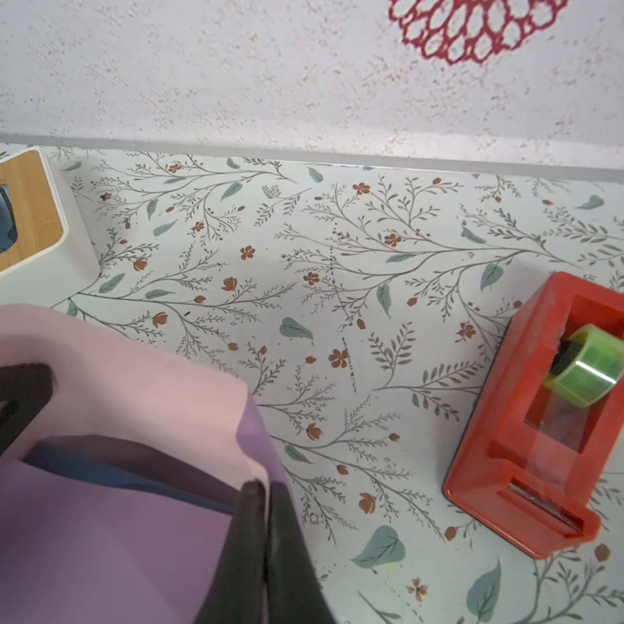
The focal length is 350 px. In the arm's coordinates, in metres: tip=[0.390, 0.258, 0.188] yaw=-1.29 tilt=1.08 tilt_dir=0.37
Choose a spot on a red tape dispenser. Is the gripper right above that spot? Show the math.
Red tape dispenser: pixel (548, 416)
Where the gripper would land: (307, 542)
Error right in the image ≈ 0.141 m
Error up in the image ≈ 0.053 m
Image right, in the arm's axes = (cos(yaw), sin(yaw)) = (cos(-1.29), sin(-1.29)) = (0.277, -0.961)
Image up, in the arm's axes = (-sin(yaw), cos(yaw)) = (0.961, 0.277)
Move = error right × image right + error up × image up = 0.141 × (0.277, -0.961) + 0.053 × (0.961, 0.277) = (0.090, -0.121) m
Goal = tip + move = (0.390, 0.258) + (0.090, -0.121) = (0.480, 0.137) m
Length of the move = √(0.090² + (-0.121)²) = 0.151 m
Lined up (within 0.02 m)? 0.151 ≥ 0.02, so no
